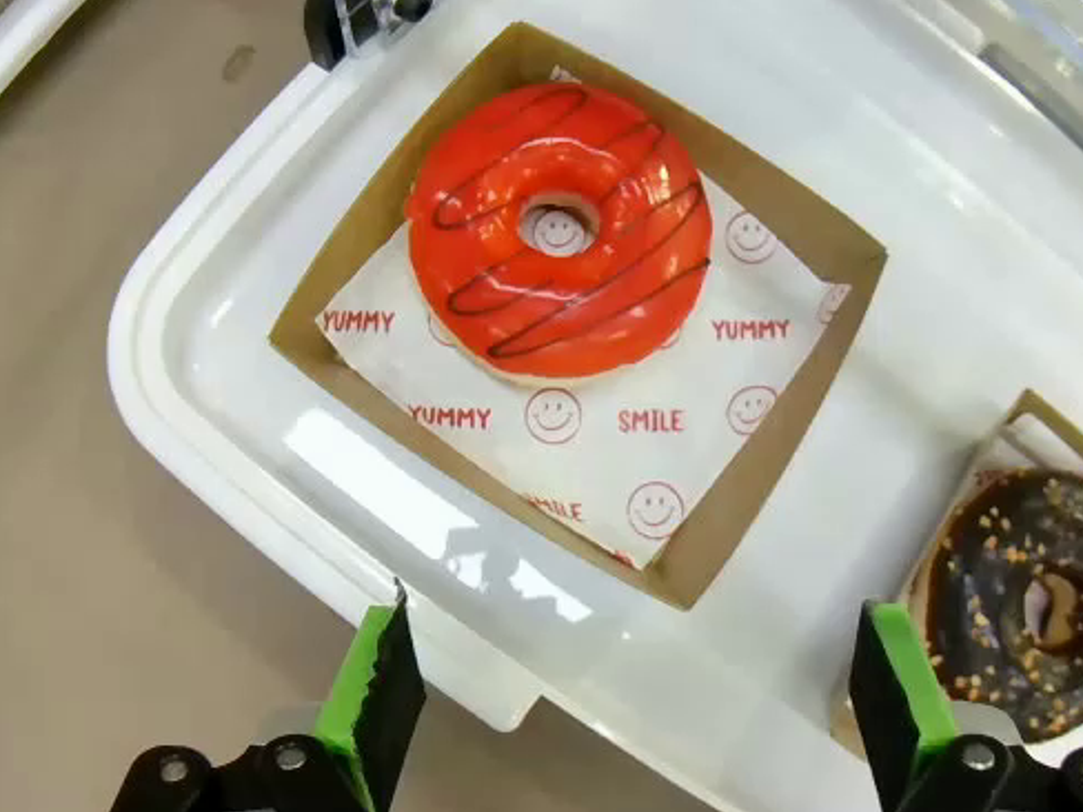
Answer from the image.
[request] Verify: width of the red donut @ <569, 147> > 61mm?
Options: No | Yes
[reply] Yes
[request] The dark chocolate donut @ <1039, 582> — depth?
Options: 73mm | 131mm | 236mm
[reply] 236mm
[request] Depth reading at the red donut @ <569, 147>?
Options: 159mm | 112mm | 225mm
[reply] 225mm
